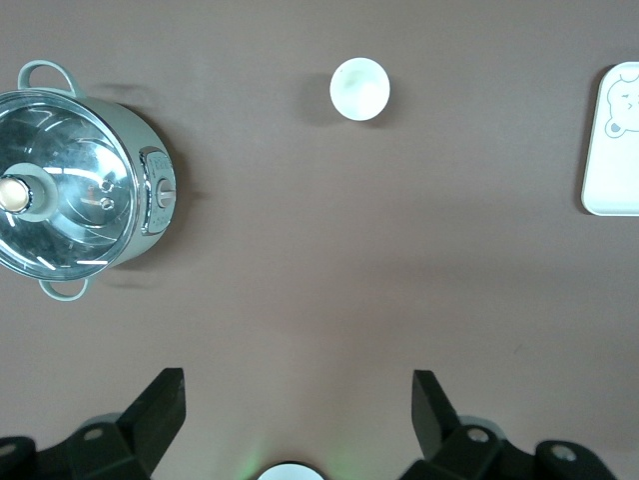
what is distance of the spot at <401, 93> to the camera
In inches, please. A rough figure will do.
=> Around 23 in.
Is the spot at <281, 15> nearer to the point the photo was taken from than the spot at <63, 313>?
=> Yes.
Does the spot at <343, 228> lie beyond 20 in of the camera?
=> Yes.
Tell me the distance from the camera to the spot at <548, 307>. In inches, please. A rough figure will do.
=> Around 25 in.
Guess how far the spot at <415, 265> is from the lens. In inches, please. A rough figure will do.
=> Around 25 in.
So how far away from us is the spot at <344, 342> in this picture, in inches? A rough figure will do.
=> Around 26 in.
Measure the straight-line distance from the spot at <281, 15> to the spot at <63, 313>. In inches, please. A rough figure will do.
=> Around 24 in.
